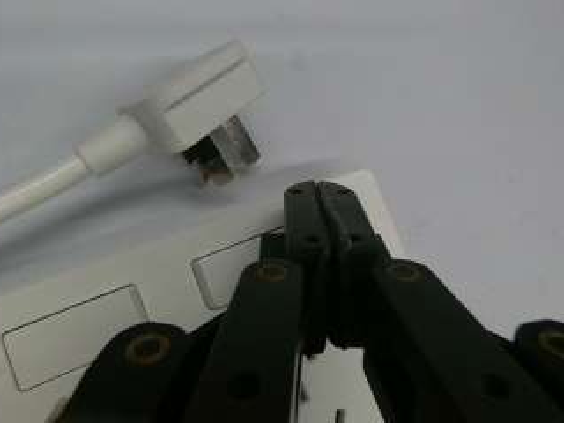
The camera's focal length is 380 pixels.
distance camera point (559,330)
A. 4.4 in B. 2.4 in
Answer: B.
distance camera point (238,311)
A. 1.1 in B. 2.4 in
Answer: B.
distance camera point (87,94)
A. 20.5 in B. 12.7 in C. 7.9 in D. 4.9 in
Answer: D.
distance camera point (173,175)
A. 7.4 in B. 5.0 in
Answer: B.
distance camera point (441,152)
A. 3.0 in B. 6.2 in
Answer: B.
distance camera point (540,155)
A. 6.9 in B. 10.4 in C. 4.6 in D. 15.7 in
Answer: A.
